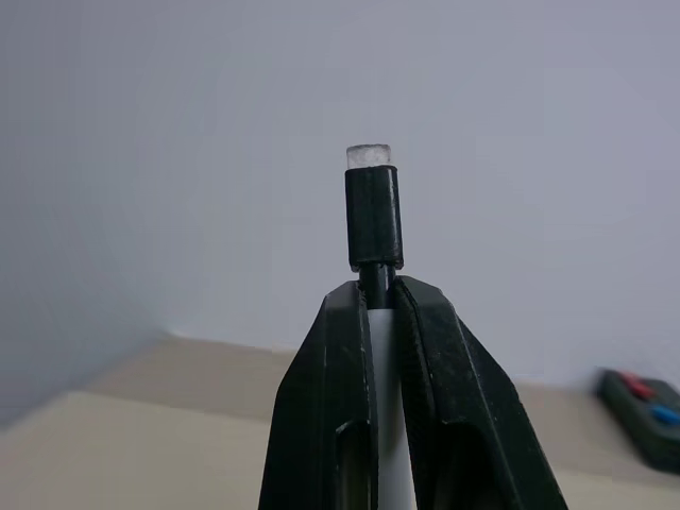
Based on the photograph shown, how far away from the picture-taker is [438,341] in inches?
2.72

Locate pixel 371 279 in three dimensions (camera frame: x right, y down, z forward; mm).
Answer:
(8, 5, 98)

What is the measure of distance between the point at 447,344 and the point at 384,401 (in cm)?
2.5

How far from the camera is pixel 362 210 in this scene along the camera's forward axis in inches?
4.03

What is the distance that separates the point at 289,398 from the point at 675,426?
1.882 ft

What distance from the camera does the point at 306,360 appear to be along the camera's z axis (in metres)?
0.07

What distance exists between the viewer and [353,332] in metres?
0.07

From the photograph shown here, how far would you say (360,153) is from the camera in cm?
10.7

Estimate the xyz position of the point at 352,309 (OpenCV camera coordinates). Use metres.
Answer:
(0.003, 0.010, 0.080)

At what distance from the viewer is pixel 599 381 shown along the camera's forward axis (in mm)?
586

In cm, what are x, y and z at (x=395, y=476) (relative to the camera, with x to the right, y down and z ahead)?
(1.2, 4.5, 8.5)

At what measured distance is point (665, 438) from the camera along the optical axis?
435 millimetres

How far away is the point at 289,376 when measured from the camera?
0.07 metres

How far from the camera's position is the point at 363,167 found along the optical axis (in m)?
0.10
